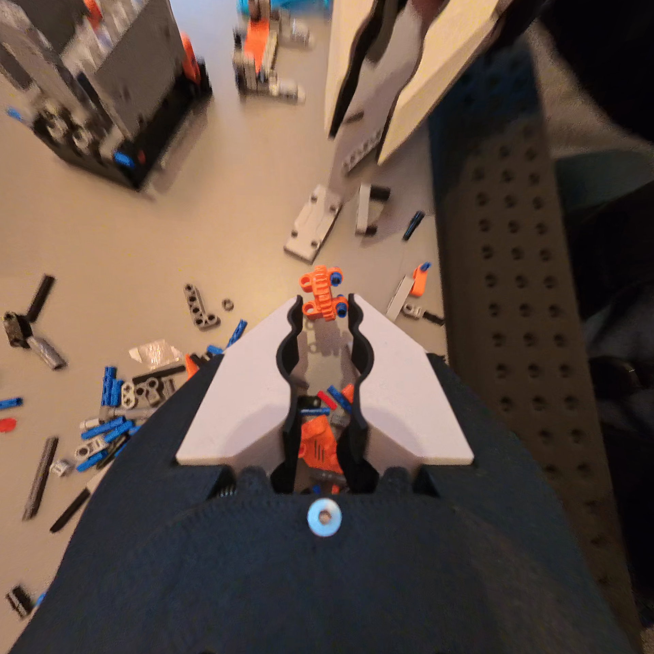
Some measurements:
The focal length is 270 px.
Please report the distance between the lens and point column 483, row 160. Reply in plain English. I'd say 215 mm.
Give me the range from the camera to point column 449, row 171. Reply in plain English. About 216 mm.
ok so point column 504, row 30 and point column 397, row 407, which one is further away from the camera in this shot
Reply in plain English. Point column 504, row 30, by depth.
Point column 53, row 378 and point column 449, row 171: distance? Reply in plain English. It's about 311 mm.
Is point column 617, row 144 set back farther from the camera than point column 463, row 293? Yep
What's the depth to point column 53, row 378? Reply in plain English. Somewhere near 171 mm.
dist point column 617, row 144 to point column 483, row 160? Reply in plain English. Straight line: 1610 mm.
From point column 504, row 30, how far is point column 463, row 293? Reply in plain English. I get 141 mm.
